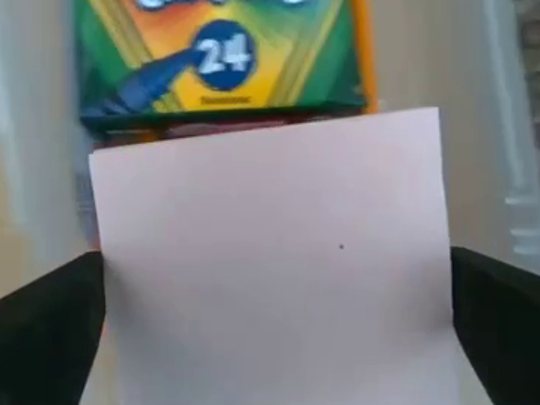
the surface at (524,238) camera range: 17.2 centimetres
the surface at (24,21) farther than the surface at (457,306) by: 3.9 centimetres
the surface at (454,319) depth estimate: 10.7 centimetres
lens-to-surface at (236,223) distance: 9.9 centimetres
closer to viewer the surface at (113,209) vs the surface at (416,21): the surface at (113,209)
